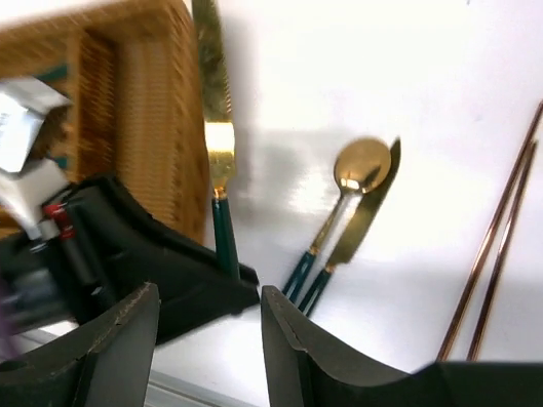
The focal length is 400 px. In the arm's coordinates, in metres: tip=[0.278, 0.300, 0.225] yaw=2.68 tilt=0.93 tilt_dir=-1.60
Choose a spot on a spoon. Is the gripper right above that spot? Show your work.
Spoon: pixel (361, 168)
Where the gripper would land: (340, 254)
Offset right in the picture ≈ 0.015 m
Offset up in the picture ≈ 0.068 m
Picture right, in the arm's axes = (cos(yaw), sin(yaw)) = (cos(2.68), sin(2.68)) = (-0.895, 0.445)
Picture up, in the arm's axes = (-sin(yaw), cos(yaw)) = (-0.445, -0.895)
Move = offset right * picture right + offset up * picture up = 0.015 * (-0.895, 0.445) + 0.068 * (-0.445, -0.895) = (-0.044, -0.054) m
New position = tip + move = (0.278, 0.300) + (-0.044, -0.054) = (0.234, 0.246) m
Distance to move = sqrt((-0.044)^2 + (-0.054)^2) = 0.070 m
Lined up (within 0.02 m)? 0.070 >= 0.02, so no
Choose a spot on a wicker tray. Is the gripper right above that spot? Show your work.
Wicker tray: pixel (126, 53)
Where the gripper would land: (340, 254)
Offset right in the picture ≈ -0.211 m
Offset up in the picture ≈ 0.193 m
Picture right, in the arm's axes = (cos(yaw), sin(yaw)) = (cos(2.68), sin(2.68)) = (-0.895, 0.445)
Picture up, in the arm's axes = (-sin(yaw), cos(yaw)) = (-0.445, -0.895)
Move = offset right * picture right + offset up * picture up = -0.211 * (-0.895, 0.445) + 0.193 * (-0.445, -0.895) = (0.103, -0.267) m
New position = tip + move = (0.278, 0.300) + (0.103, -0.267) = (0.381, 0.033) m
Distance to move = sqrt(0.103^2 + (-0.267)^2) = 0.286 m
Lined up (within 0.02 m)? 0.286 >= 0.02, so no
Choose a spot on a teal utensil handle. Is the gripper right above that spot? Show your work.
Teal utensil handle: pixel (293, 287)
Where the gripper would land: (340, 254)
Offset right in the picture ≈ -0.039 m
Offset up in the picture ≈ -0.030 m
Picture right, in the arm's axes = (cos(yaw), sin(yaw)) = (cos(2.68), sin(2.68)) = (-0.895, 0.445)
Picture up, in the arm's axes = (-sin(yaw), cos(yaw)) = (-0.445, -0.895)
Move = offset right * picture right + offset up * picture up = -0.039 * (-0.895, 0.445) + (-0.030) * (-0.445, -0.895) = (0.048, 0.009) m
New position = tip + move = (0.278, 0.300) + (0.048, 0.009) = (0.326, 0.309) m
Distance to move = sqrt(0.048^2 + 0.009^2) = 0.049 m
Lined up (within 0.02 m)? 0.049 >= 0.02, so no
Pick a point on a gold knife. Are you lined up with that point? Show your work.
Gold knife: pixel (220, 135)
Where the gripper would land: (340, 254)
Offset right in the picture ≈ -0.032 m
Offset up in the picture ≈ 0.072 m
Picture right, in the arm's axes = (cos(yaw), sin(yaw)) = (cos(2.68), sin(2.68)) = (-0.895, 0.445)
Picture up, in the arm's axes = (-sin(yaw), cos(yaw)) = (-0.445, -0.895)
Move = offset right * picture right + offset up * picture up = -0.032 * (-0.895, 0.445) + 0.072 * (-0.445, -0.895) = (-0.003, -0.079) m
New position = tip + move = (0.278, 0.300) + (-0.003, -0.079) = (0.275, 0.221) m
Distance to move = sqrt((-0.003)^2 + (-0.079)^2) = 0.079 m
Lined up (within 0.02 m)? 0.079 >= 0.02, so no
